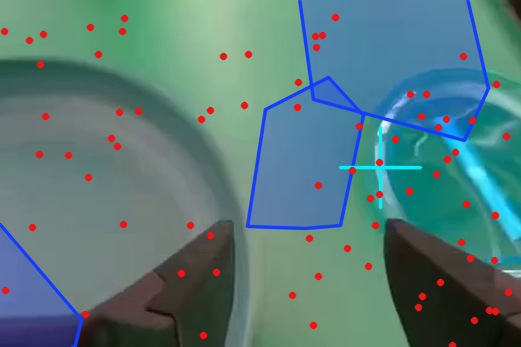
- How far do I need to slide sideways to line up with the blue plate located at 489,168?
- Right: 0.132 m.
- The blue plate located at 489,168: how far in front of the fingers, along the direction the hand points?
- 0.146 m.
